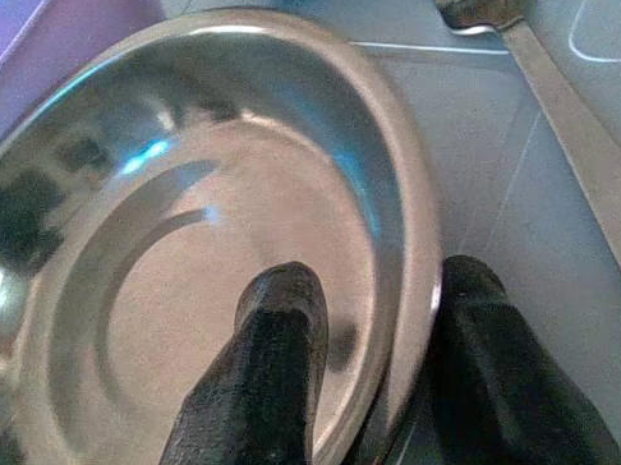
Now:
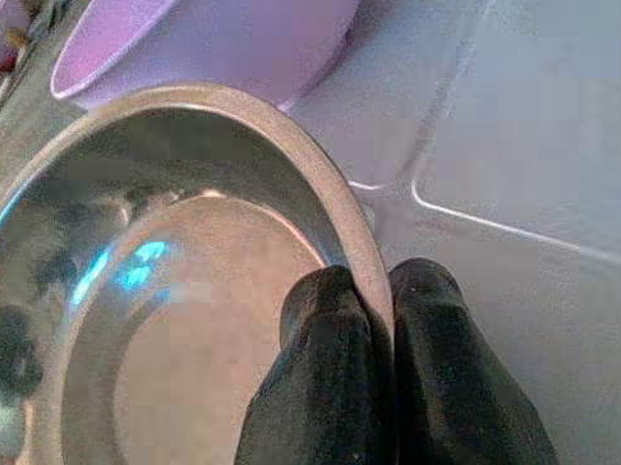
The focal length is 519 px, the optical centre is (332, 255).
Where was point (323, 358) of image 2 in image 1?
on the gripper
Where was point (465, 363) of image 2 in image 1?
on the gripper
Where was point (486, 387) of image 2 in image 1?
on the gripper
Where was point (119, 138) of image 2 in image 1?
out of view
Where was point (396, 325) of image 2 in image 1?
on the gripper
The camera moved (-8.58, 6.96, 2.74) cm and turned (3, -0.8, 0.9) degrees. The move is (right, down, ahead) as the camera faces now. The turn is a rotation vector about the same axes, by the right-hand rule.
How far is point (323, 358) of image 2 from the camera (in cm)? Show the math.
Same point in image 1: it moves with the camera, so can't triangulate
Estimated depth ~ 6.7 cm
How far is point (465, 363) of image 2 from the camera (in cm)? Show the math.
Same point in image 1: it moves with the camera, so can't triangulate
Estimated depth ~ 6.5 cm
